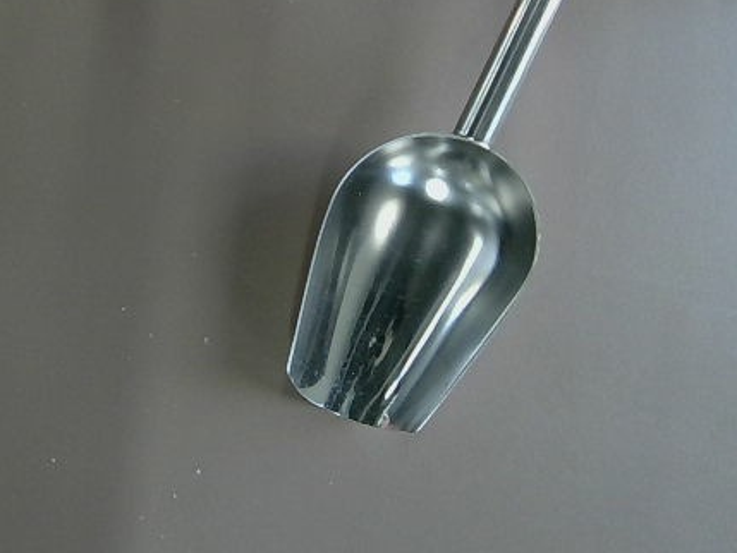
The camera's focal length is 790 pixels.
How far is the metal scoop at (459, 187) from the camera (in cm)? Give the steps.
Actual size ≈ 7.8 cm
Opposite edges: (380, 148), (535, 225)
Apparent size = sqrt((535 - 380)^2 + (225 - 148)^2) = 173 px
Depth = focal length * actual size / apparent size = 790 * 7.8 / 173 = 35.6 cm
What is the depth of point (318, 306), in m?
0.367
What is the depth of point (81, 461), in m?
0.383
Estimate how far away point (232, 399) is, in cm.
38.8
